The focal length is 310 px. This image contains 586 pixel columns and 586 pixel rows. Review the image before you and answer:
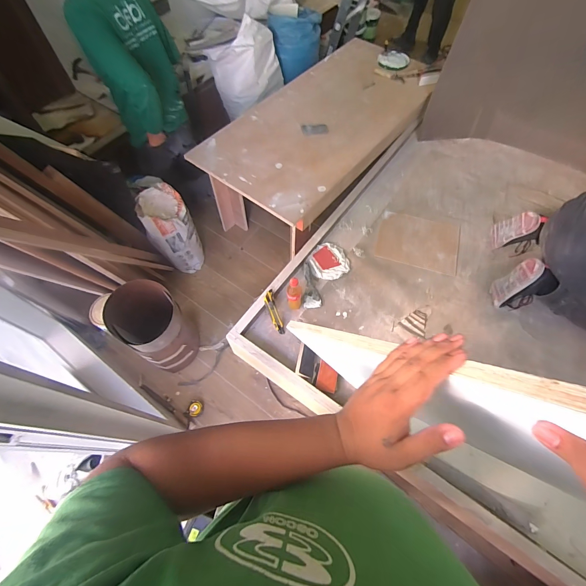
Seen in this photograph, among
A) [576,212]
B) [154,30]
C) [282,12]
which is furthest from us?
[282,12]

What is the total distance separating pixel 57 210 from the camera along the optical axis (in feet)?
3.568

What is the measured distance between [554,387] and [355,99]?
1.721 m

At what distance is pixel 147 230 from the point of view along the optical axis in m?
1.426

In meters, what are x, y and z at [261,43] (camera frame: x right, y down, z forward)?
(-0.173, -1.368, 1.720)

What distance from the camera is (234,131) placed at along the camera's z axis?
1428 mm

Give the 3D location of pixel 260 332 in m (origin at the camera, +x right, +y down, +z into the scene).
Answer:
(-0.123, 0.148, 1.178)

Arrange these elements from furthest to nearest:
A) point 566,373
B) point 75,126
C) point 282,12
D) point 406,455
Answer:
1. point 282,12
2. point 75,126
3. point 566,373
4. point 406,455

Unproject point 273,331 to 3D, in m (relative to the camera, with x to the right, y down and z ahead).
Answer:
(-0.074, 0.146, 1.181)

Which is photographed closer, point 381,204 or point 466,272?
point 466,272

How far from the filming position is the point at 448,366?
0.300m

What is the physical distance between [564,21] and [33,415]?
215.3cm

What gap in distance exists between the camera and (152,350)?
1208 mm

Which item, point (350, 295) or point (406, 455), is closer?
point (406, 455)

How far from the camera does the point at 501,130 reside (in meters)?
1.636

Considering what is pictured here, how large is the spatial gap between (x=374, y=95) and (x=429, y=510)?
189.5 centimetres

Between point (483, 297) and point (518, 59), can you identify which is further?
point (518, 59)

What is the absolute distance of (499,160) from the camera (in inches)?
63.54

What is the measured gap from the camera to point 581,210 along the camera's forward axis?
996 mm

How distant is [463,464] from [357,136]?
1.391 m

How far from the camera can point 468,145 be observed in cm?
167.8

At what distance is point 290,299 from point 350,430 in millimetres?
796

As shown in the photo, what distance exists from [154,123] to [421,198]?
4.118ft
